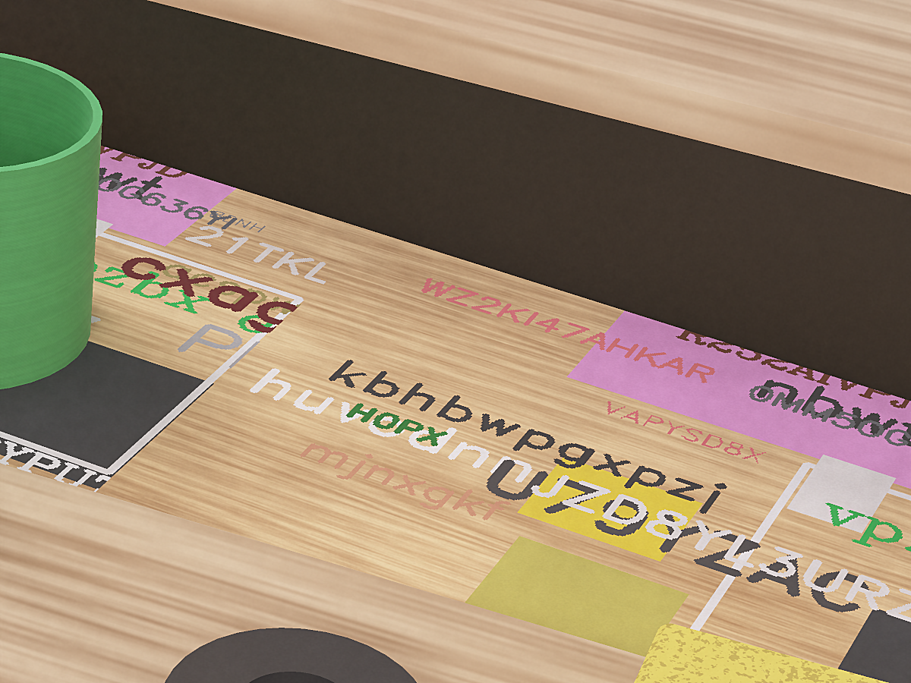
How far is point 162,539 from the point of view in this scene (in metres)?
0.87

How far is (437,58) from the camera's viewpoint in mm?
587

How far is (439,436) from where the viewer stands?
3.121 feet

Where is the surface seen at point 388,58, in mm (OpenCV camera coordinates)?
(-14, -57, 591)

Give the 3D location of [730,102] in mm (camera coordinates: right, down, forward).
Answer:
(54, -47, 569)

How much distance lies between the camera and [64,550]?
0.86 metres

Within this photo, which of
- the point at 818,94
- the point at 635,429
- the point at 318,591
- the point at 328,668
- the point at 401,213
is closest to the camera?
the point at 818,94

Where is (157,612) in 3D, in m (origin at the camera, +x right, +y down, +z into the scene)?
(-0.085, 0.077, 0.835)

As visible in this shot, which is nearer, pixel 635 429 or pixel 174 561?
pixel 174 561

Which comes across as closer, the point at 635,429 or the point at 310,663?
the point at 310,663

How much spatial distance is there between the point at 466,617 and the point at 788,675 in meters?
0.11

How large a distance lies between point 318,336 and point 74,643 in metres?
0.21

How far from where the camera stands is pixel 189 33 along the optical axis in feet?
3.49

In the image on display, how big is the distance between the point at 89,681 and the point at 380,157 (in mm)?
305

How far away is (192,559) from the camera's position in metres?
0.86

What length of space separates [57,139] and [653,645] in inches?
12.01

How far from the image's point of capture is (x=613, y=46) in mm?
585

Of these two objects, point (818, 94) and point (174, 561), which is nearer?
point (818, 94)

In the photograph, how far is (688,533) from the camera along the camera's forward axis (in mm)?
918

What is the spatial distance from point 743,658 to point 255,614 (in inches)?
5.69

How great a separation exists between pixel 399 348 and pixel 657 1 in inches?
15.80

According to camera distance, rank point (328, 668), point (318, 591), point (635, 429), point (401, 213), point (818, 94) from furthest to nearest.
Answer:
point (401, 213), point (635, 429), point (318, 591), point (328, 668), point (818, 94)

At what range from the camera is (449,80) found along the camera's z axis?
1.03m
